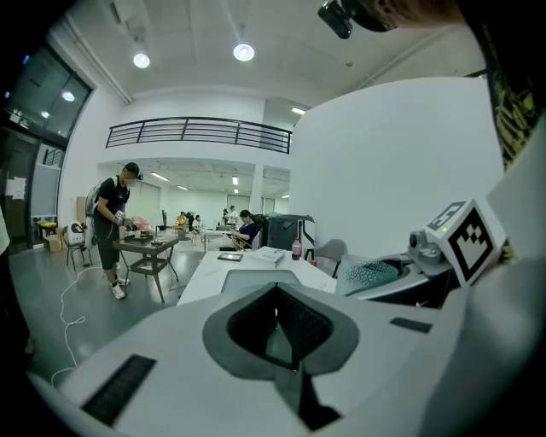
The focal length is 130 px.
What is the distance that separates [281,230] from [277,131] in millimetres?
3230

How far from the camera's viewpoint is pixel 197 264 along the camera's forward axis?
90.85 inches

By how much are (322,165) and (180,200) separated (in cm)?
614.4

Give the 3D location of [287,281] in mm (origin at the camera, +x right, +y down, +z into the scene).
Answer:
(65, 293, 584)

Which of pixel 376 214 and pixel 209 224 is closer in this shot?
pixel 376 214

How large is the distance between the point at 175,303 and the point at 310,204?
2.515 meters

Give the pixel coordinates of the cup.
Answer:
[372, 276]

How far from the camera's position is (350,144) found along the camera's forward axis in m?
1.449

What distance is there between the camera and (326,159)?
1942 millimetres

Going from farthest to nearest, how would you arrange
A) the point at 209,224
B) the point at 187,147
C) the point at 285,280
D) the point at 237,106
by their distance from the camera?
the point at 209,224 → the point at 237,106 → the point at 187,147 → the point at 285,280

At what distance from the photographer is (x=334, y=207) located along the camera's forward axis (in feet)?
5.685

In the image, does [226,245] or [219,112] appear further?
[219,112]

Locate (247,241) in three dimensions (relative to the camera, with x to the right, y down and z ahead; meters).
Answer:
(-0.422, 0.360, 2.083)

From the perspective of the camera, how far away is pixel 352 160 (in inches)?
56.05

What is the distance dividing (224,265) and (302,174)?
100.18 inches

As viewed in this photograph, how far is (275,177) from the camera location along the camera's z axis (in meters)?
4.297

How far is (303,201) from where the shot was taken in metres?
2.615

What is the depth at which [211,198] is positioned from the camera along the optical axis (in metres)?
5.735
